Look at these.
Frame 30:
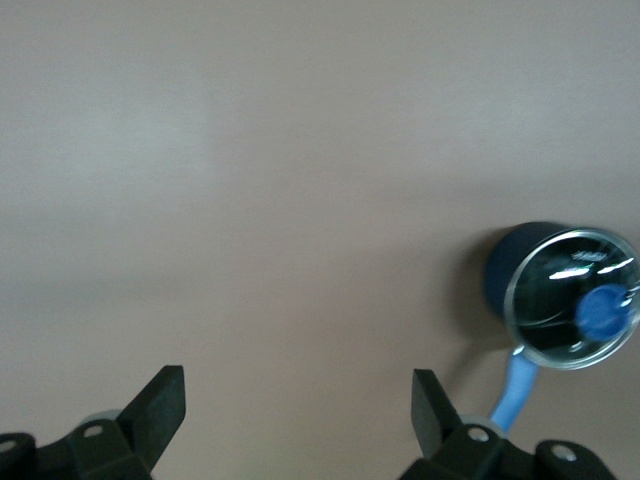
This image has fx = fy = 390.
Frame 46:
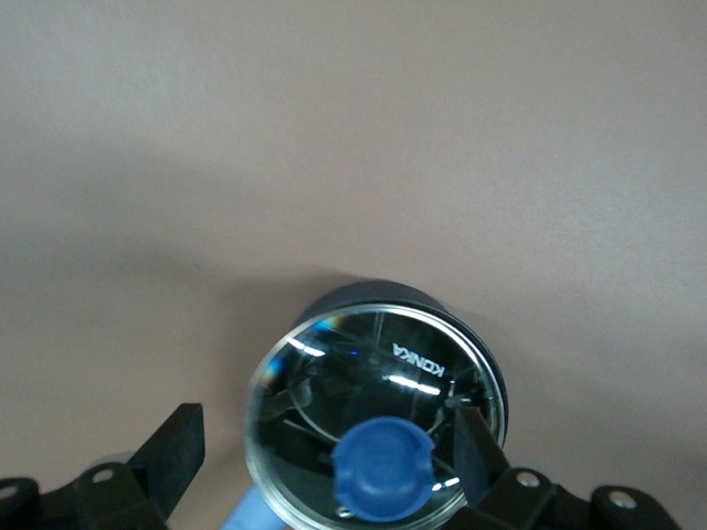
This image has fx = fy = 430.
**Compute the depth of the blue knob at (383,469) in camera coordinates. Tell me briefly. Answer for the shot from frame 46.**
About 23.4 cm from the camera.

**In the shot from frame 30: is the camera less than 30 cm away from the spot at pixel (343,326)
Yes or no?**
no

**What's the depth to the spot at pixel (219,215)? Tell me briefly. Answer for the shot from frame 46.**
Its depth is about 33.9 cm.

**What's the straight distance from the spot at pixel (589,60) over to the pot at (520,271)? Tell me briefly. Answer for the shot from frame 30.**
I'd say 29.0 cm.

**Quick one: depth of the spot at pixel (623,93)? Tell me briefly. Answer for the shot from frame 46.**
That's 32.8 cm.

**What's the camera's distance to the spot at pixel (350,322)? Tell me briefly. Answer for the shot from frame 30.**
About 54.8 cm.

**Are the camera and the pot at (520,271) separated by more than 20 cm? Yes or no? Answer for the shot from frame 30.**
yes

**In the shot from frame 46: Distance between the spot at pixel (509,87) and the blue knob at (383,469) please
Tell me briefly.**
Looks like 28.5 cm.

